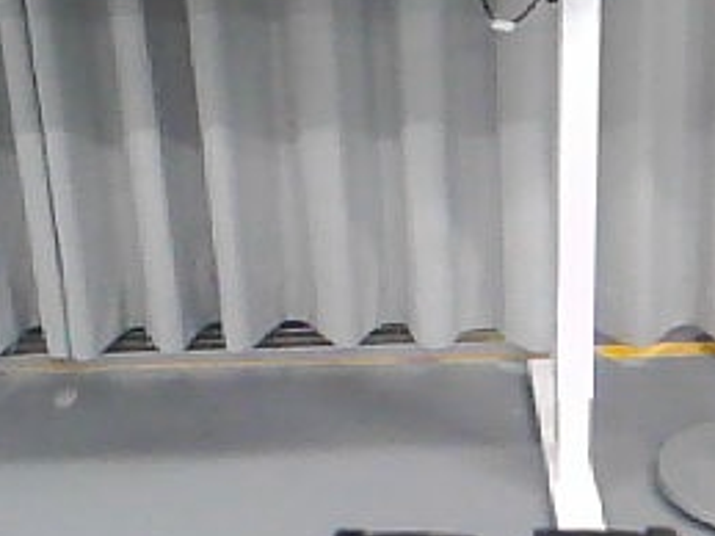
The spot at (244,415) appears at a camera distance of 2.1 m.
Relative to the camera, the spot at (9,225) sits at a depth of 2.2 m.
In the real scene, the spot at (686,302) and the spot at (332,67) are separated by 0.7 m, point to point.
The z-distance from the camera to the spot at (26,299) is 2.3 m.
